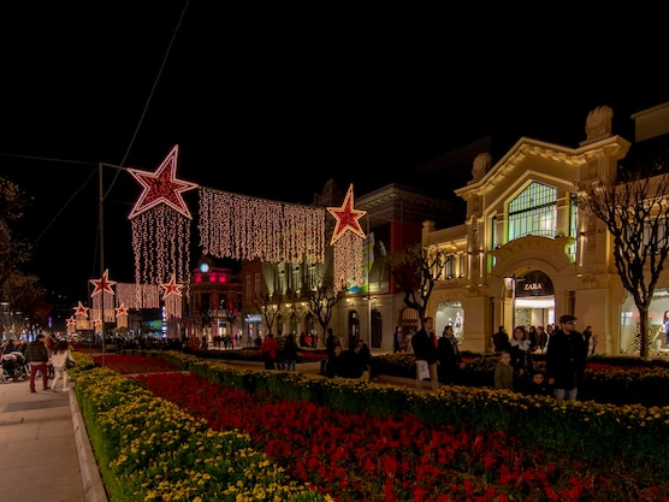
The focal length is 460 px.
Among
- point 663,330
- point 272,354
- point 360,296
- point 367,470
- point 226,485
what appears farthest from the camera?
point 360,296

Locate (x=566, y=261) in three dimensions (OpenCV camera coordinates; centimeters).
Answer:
(1325, 62, 2606)

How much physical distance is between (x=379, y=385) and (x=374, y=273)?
103ft

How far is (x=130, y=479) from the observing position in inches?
153

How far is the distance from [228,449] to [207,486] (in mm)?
820

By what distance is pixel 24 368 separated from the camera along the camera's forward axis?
69.3 ft

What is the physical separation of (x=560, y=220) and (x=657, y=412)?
2342 centimetres

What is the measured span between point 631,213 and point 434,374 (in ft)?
44.7

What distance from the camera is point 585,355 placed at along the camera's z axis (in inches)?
306

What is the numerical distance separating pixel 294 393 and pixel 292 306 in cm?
4228

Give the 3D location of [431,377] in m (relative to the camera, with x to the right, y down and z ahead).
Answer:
(2.63, 3.44, 12.40)

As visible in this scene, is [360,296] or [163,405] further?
[360,296]

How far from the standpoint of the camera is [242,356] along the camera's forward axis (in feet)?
84.0

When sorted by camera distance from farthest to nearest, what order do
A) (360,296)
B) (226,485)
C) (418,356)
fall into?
(360,296) > (418,356) > (226,485)

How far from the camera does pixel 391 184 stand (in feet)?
125

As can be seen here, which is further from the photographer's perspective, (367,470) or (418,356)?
(418,356)

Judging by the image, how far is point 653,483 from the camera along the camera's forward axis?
4846mm

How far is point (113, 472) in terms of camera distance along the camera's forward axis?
450 cm

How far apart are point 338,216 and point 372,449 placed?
344 inches

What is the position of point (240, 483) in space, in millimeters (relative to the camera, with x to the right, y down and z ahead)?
(-720, 1770, 3478)

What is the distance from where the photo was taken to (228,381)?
12.5 metres

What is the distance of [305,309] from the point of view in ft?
164

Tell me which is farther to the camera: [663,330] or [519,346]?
[663,330]
